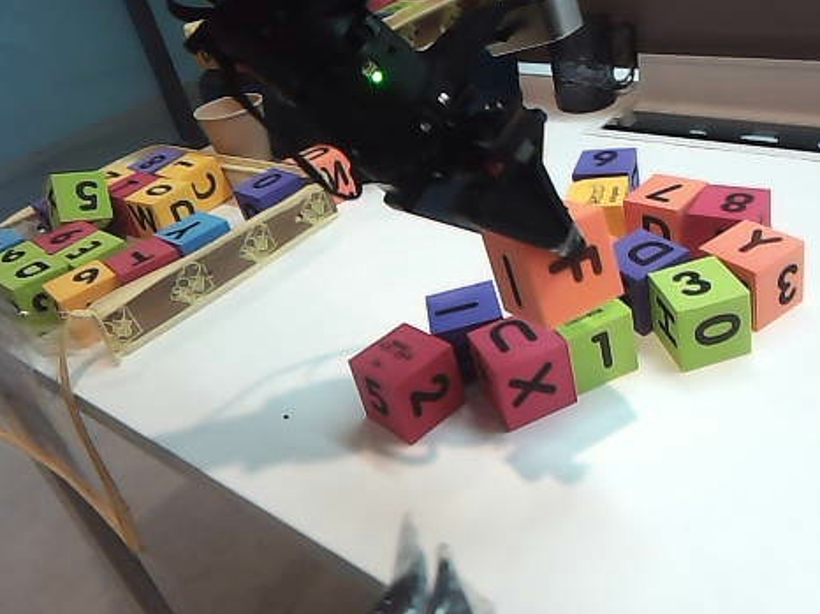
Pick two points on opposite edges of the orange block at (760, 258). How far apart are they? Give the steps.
True span ≈ 7.0 cm
Endpoints: (737, 223), (793, 307)
Span in the image = √((793 - 737)² + (307 - 223)²) = 101 px
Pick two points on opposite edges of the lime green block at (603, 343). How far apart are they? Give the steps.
True span ≈ 4.7 cm
Endpoints: (571, 356), (635, 331)
Span in the image = √((635 - 571)² + (356 - 331)²) = 69 px
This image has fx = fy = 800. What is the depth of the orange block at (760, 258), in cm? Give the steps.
Distance from the camera = focal length × true span / span in the image = 800 × 7.0 / 101 = 55.4 cm
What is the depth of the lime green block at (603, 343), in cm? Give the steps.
Distance from the camera = focal length × true span / span in the image = 800 × 4.7 / 69 = 54.5 cm
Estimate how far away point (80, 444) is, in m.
0.69
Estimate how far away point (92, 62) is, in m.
2.88
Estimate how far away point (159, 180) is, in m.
0.86
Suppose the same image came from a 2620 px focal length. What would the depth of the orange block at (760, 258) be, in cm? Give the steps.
Distance from the camera = focal length × true span / span in the image = 2620 × 7.0 / 101 = 181.6 cm
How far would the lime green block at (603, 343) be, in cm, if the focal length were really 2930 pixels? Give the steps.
Distance from the camera = focal length × true span / span in the image = 2930 × 4.7 / 69 = 199.6 cm
